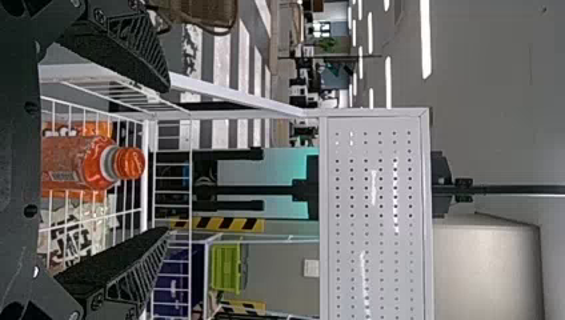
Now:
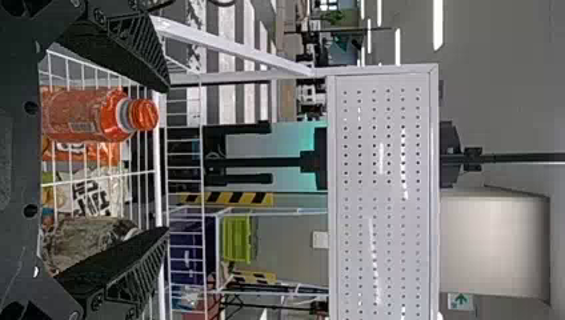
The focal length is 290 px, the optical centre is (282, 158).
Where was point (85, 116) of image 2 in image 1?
[68, 166]
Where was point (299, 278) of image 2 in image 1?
[289, 309]
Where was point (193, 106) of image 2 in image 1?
[186, 130]
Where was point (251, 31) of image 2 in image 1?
[246, 54]
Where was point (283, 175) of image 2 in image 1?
[274, 202]
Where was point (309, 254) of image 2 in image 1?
[300, 283]
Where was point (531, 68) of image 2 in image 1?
[515, 100]
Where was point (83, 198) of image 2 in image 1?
[63, 237]
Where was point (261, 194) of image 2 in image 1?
[252, 220]
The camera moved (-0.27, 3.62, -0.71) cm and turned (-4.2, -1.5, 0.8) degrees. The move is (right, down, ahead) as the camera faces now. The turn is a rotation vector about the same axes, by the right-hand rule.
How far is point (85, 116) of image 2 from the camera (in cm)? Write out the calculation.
Same point in image 1: (68, 166)
Lens distortion: small
With the camera's turn undone = (68, 166) rotated by (4.2, 1.5, -0.8) degrees = (79, 148)
Shift in y = 148 - 116 = 32 px
Pixels from centre = 148 - 158 = -10 px
Depth = (focal length × move down - pixels from centre × move ahead) / shift = (290 × 3.62 - (-10) × (-0.71)) / 32 = (1049.8 - 7.1) / 32 = 1042.7 / 32 = 32.6 cm
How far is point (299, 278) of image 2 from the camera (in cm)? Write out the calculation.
Same point in image 1: (289, 309)
Lens distortion: small
With the camera's turn undone = (289, 309) rotated by (4.2, 1.5, -0.8) degrees = (298, 283)
Shift in y = 283 - 278 = 5 px, too small to triangulate
Estimated depth ≈ 222.6 cm
